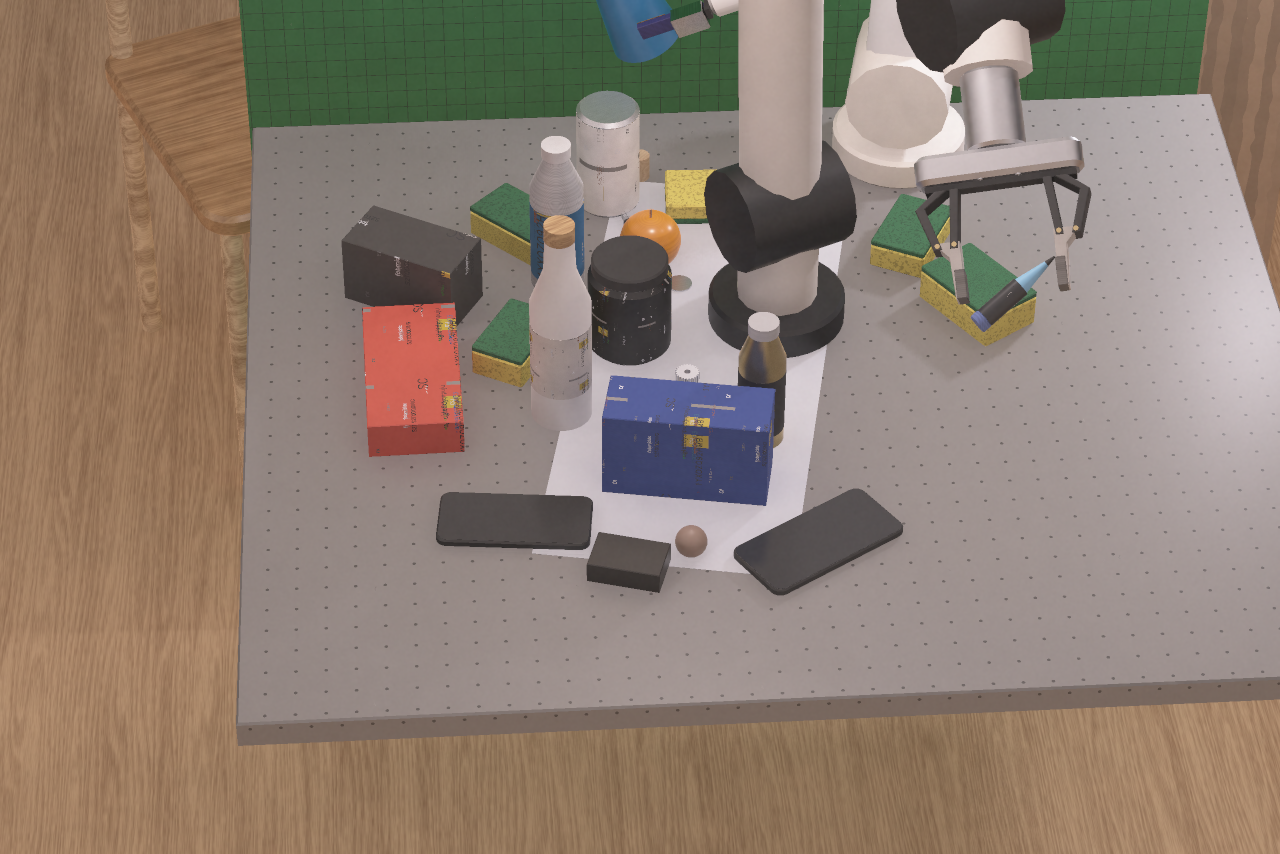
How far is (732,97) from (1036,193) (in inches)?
15.94

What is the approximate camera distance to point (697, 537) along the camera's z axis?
3317 mm

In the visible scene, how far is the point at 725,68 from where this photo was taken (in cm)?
396.3

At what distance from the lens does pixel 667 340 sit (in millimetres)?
3552

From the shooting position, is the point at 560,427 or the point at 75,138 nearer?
the point at 560,427

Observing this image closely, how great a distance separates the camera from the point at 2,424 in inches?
188.07

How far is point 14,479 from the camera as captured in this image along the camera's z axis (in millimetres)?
4693

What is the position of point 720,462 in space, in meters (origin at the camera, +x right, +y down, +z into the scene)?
(0.076, 0.034, 3.362)

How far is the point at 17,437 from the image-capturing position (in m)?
4.757

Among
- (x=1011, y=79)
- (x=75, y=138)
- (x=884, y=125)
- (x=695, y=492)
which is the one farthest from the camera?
(x=75, y=138)

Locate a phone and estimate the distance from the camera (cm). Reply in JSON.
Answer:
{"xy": [514, 521], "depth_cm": 336.1}

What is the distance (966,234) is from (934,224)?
0.182 feet

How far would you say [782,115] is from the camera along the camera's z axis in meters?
3.402

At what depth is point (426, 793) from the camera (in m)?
4.266

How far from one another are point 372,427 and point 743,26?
0.524m

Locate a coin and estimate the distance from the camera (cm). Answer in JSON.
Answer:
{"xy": [681, 283], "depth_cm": 364.7}

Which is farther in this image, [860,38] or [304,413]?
[860,38]

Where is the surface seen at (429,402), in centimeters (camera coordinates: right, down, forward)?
(-20.4, -2.4, 344.5)

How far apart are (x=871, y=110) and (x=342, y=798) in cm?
111.9
